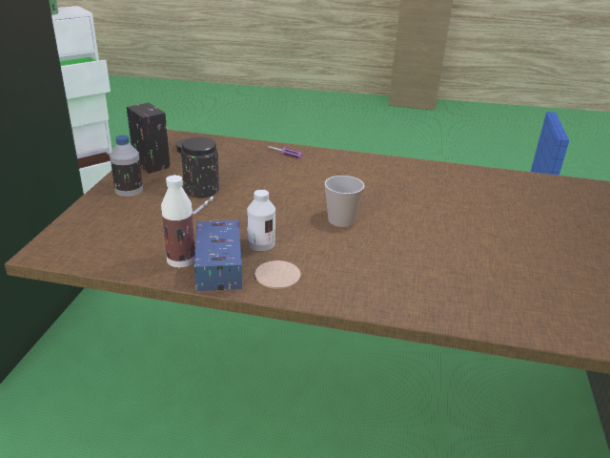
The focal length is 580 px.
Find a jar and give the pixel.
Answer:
[200, 167]

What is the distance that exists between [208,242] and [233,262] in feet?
0.288

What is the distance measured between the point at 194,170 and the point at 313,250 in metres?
0.365

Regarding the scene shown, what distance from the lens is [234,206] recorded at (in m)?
1.414

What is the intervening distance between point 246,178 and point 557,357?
87.0 cm

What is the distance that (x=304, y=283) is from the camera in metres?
1.159

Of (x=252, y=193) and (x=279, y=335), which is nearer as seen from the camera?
(x=252, y=193)

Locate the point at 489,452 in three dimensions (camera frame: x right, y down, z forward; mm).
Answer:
(499, 604, 1573)

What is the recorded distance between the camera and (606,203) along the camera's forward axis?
1.502 meters

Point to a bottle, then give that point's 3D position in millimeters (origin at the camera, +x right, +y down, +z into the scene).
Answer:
(126,168), at (-429, -145, 1397)

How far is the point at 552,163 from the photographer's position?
2.043 meters

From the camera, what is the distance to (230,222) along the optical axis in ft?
4.051

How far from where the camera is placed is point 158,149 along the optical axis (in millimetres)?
1534

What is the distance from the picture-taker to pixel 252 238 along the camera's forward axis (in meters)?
1.242

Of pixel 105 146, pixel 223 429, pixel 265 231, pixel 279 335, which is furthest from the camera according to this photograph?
pixel 105 146

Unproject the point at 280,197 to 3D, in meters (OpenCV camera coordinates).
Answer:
(-0.061, -0.080, 1.464)

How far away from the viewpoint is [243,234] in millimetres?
1308

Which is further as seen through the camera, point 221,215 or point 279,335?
point 279,335

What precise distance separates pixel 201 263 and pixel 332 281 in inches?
10.31

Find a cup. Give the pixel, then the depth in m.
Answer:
[343, 202], 1.307 m
